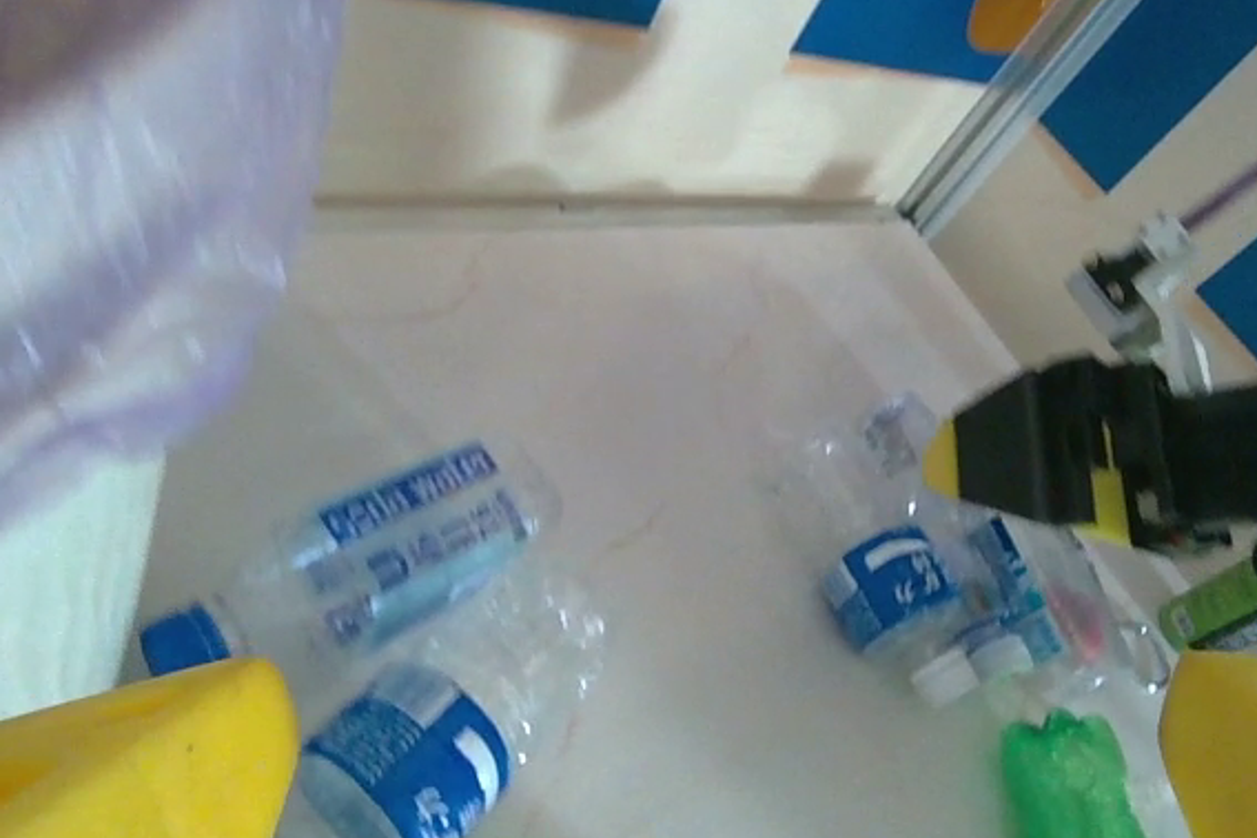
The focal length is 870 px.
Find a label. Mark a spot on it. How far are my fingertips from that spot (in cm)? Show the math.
Where the fingertips would meet: at (725, 702), depth ≈ 9.4 cm
Label: at (426, 757), depth ≈ 29.0 cm
Forward = object depth - fingertip depth = 29.0 - 9.4 = 19.6 cm
Right of the fingertips ≈ -9.7 cm
Down from the fingertips ≈ 9.2 cm
Total distance = sqrt(forward^2 + right^2 + down^2) = sqrt(19.6^2 + (-9.7)^2 + 9.2^2) = 23.7 cm
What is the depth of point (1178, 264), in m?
0.357
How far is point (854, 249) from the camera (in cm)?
75.1
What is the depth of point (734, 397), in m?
0.565
